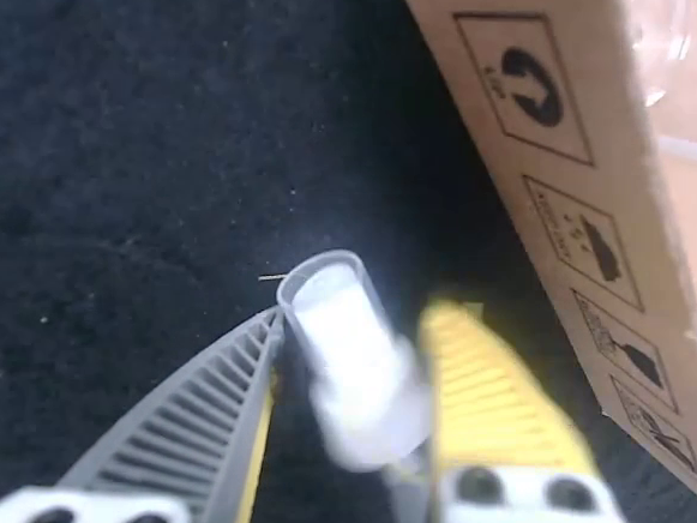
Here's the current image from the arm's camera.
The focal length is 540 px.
Measured from the camera, pixel (319, 259) is 12.0 centimetres away.
From the lens, pixel (170, 470) is about 8.3 centimetres away.
Out of pixel (132, 137) and pixel (460, 488), the one further from the camera is pixel (132, 137).
